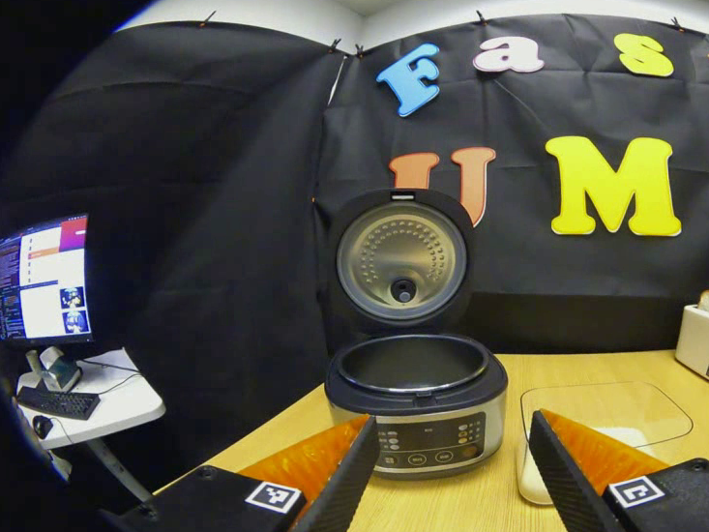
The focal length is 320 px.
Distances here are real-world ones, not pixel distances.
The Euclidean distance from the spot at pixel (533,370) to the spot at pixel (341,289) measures 46.3 cm.
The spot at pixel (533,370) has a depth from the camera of 54.9 cm.
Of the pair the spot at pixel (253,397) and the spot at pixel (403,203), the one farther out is the spot at pixel (253,397).
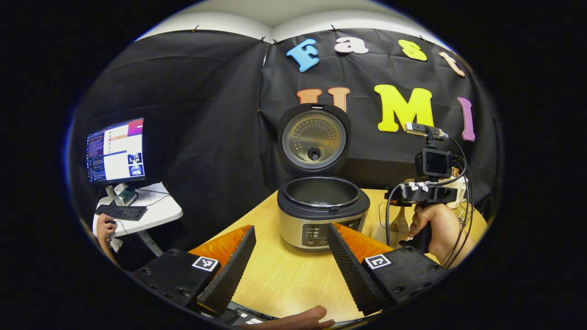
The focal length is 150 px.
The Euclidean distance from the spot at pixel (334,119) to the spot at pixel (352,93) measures 45.1 cm.
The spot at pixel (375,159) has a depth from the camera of 64.4 cm.
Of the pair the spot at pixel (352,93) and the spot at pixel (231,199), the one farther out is the spot at pixel (231,199).
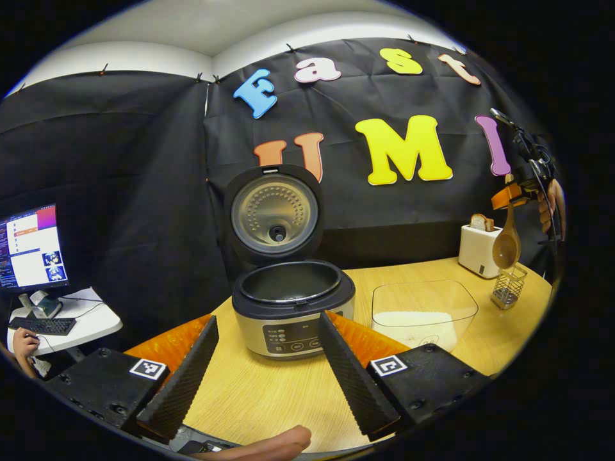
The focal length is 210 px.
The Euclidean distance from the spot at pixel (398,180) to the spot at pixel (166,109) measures 115.8 cm.
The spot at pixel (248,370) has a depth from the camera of 27.6 cm.
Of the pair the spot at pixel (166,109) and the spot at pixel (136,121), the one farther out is the spot at pixel (166,109).
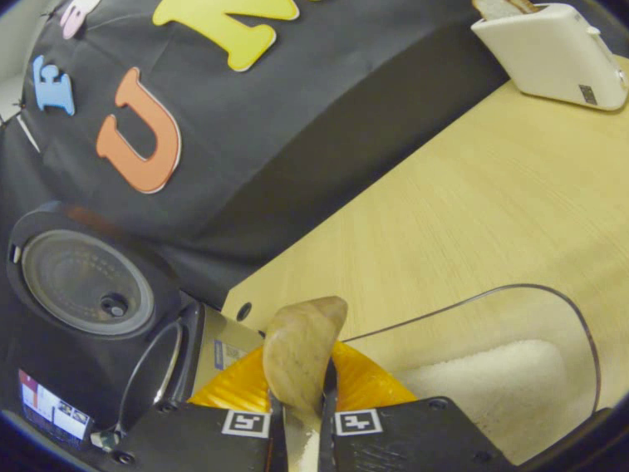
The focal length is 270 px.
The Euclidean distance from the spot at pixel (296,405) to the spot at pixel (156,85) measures 62.1 cm.
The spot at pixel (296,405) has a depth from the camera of 9.0 cm.
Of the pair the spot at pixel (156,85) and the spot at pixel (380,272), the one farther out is the spot at pixel (156,85).
